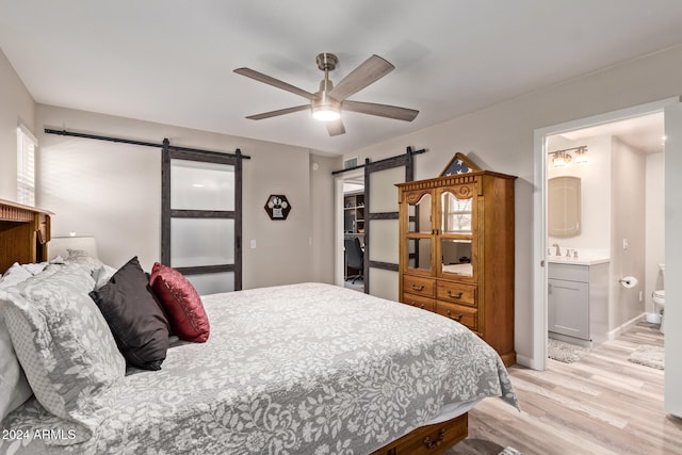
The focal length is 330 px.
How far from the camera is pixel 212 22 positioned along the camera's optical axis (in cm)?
197

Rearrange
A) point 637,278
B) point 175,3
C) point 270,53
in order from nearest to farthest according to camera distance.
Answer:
point 175,3
point 270,53
point 637,278

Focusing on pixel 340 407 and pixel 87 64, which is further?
pixel 87 64

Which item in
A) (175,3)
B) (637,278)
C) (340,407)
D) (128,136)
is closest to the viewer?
(340,407)

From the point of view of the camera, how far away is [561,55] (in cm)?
234

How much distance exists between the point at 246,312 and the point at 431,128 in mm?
3069

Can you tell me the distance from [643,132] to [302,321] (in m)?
4.53

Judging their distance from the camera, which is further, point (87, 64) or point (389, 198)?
point (389, 198)

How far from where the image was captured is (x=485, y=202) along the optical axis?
296cm

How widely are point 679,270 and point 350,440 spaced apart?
96.2 inches

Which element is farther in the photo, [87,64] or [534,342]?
[534,342]

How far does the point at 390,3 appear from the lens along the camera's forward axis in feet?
5.85

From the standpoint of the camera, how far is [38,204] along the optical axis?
3.23 m

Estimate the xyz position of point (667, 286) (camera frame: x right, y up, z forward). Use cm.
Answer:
(223, -40, 223)

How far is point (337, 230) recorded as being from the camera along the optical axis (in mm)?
5559

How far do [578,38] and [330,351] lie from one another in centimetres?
247

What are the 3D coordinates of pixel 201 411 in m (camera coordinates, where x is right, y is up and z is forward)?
(-0.46, -0.61, 1.08)

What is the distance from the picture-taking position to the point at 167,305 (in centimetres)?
169

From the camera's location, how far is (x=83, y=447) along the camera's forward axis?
36.2 inches

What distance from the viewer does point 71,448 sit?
0.91 m

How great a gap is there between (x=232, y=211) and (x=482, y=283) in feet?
10.4

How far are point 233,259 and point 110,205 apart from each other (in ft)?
4.95

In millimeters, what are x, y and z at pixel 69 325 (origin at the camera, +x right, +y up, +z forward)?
(-858, -310, 1035)
